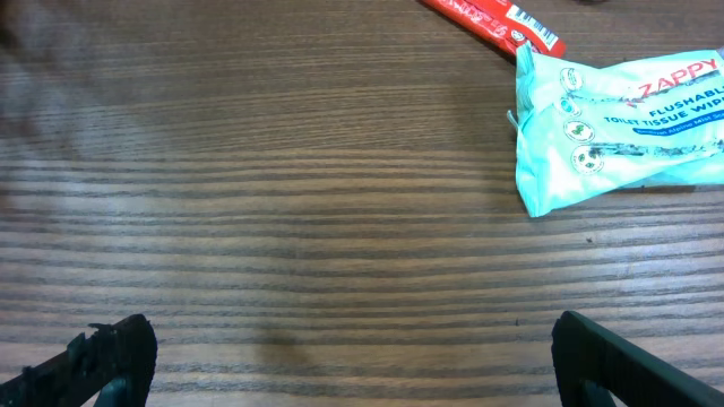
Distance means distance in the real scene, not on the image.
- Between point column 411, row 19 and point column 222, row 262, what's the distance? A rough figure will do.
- Roughly 17 centimetres.
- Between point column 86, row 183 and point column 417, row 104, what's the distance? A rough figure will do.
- Roughly 17 centimetres.
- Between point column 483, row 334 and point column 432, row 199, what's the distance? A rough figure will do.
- Roughly 7 centimetres.
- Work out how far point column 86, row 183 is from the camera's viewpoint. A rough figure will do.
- Somewhere near 17 centimetres.
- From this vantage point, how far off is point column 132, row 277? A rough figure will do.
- Roughly 16 centimetres from the viewpoint.
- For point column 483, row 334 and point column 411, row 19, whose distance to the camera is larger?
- Point column 411, row 19 is the farther one.
